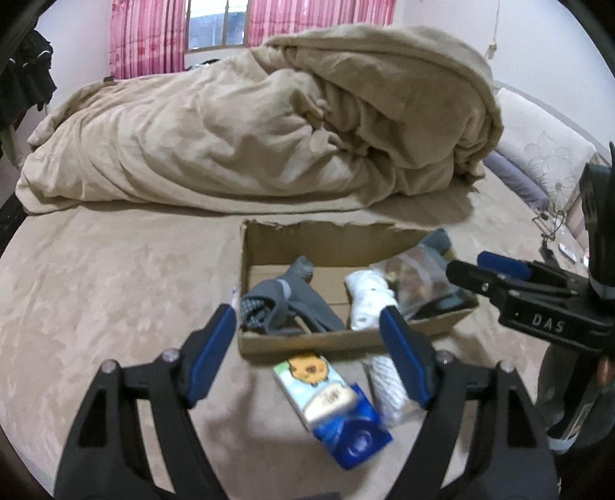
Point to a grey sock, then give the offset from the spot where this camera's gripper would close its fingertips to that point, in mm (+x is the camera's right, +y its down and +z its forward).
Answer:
(285, 300), offset (-16, 6, 53)

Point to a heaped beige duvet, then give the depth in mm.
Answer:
(269,127), 290 mm

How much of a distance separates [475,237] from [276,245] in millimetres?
431

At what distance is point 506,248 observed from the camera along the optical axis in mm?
409

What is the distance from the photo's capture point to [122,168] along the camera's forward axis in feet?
0.959

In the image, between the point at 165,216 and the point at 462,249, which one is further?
the point at 462,249

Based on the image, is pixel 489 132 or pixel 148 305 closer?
pixel 148 305

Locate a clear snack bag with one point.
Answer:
[415,273]

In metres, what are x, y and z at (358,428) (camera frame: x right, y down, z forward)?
(0.045, 0.154, 0.155)

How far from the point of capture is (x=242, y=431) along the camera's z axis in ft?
0.508

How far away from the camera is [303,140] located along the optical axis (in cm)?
31.8

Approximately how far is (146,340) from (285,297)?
0.160 meters

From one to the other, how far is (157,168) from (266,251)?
9.24 inches

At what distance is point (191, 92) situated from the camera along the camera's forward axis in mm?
322

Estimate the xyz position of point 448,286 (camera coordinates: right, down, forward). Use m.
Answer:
(0.160, 0.042, 0.227)

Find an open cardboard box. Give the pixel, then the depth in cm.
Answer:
(327, 246), 27.6 cm

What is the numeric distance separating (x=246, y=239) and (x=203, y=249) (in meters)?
0.098

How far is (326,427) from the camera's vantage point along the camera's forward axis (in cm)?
15.5

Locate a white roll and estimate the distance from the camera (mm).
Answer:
(388, 389), 171 mm

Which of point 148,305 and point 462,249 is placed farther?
point 462,249

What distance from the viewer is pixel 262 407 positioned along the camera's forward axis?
0.175 meters

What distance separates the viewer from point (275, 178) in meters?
0.337
